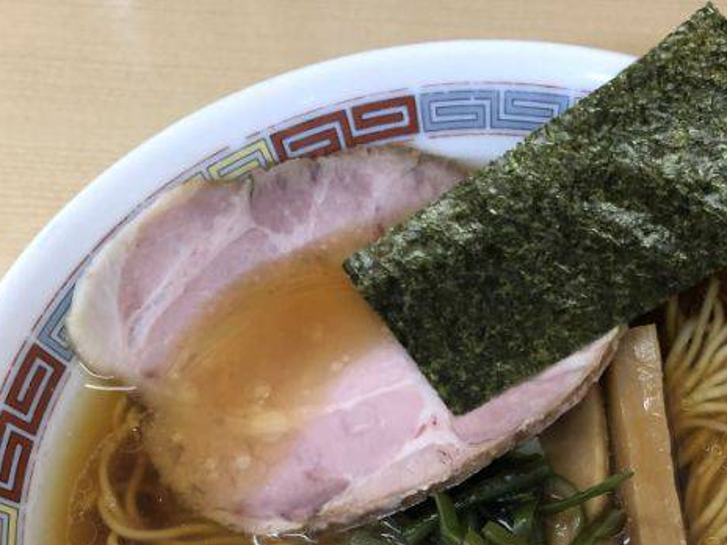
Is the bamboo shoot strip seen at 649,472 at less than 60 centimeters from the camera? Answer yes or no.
yes
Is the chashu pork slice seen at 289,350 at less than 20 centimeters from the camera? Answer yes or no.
no
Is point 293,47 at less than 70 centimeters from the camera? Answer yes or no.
yes
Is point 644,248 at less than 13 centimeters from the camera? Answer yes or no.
no
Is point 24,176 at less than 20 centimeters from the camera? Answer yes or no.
no
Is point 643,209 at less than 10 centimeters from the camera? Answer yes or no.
no
